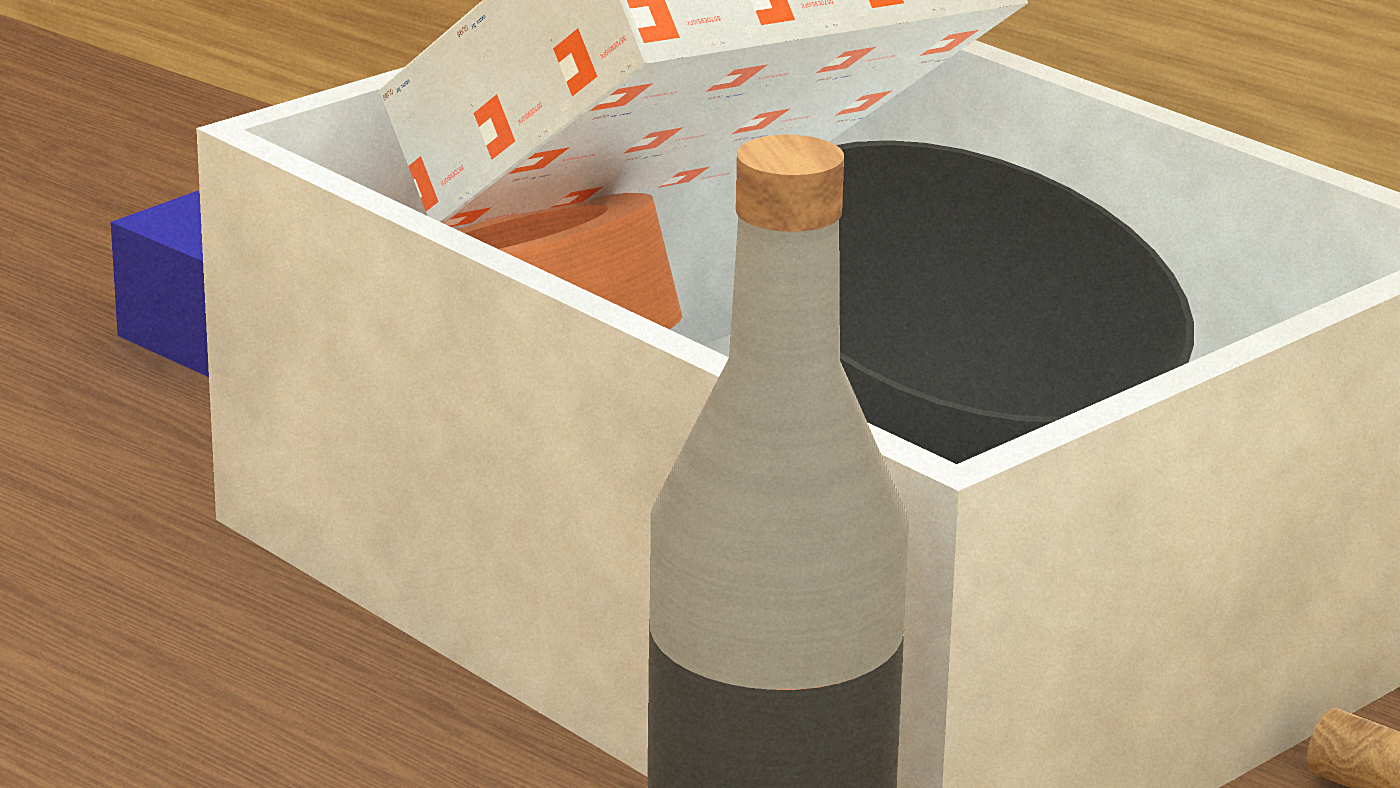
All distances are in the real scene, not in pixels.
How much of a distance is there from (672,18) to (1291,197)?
254 mm

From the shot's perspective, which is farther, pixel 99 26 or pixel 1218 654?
pixel 99 26

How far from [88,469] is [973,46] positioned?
0.406 m

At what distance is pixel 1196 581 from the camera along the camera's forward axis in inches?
46.84

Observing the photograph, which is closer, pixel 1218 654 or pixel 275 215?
pixel 1218 654

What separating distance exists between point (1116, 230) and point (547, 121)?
21.1 centimetres

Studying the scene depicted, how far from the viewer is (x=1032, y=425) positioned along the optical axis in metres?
1.151

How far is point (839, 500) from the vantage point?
3.270 feet

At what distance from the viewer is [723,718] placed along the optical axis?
101.7 cm

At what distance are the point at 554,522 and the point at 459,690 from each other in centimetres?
9.3

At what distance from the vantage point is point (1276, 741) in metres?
1.262

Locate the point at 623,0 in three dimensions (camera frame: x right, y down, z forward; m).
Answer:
(-0.027, -0.139, 1.237)

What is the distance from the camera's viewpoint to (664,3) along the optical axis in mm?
1248

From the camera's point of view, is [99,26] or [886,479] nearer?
[886,479]

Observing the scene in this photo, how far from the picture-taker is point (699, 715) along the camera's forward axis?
102.2cm

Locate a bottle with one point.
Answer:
(779, 525)

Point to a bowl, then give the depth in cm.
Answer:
(991,298), 127.9 cm

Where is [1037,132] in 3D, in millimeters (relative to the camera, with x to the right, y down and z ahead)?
(137, -106, 1414)

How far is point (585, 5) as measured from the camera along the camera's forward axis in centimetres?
125.2
